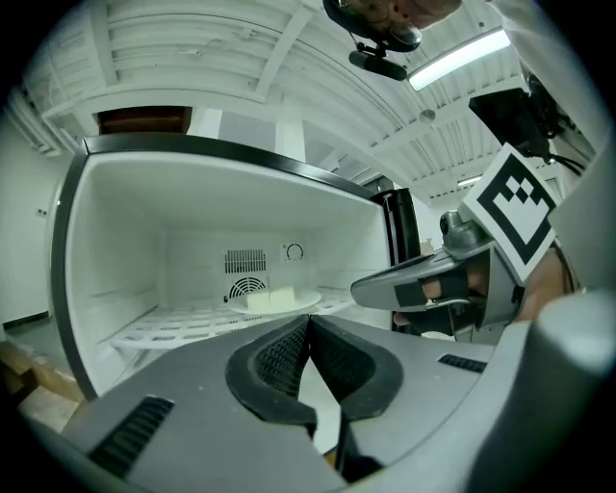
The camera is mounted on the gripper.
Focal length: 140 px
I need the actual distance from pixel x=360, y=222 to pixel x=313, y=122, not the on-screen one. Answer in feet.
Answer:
~7.0 ft
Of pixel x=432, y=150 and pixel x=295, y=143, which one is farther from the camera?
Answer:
Pixel x=432, y=150
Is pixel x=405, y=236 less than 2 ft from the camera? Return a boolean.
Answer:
True
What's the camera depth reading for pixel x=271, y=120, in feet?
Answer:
~5.2 ft
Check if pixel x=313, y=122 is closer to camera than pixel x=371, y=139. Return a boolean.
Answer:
True
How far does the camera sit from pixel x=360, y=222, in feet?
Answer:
~1.0 ft
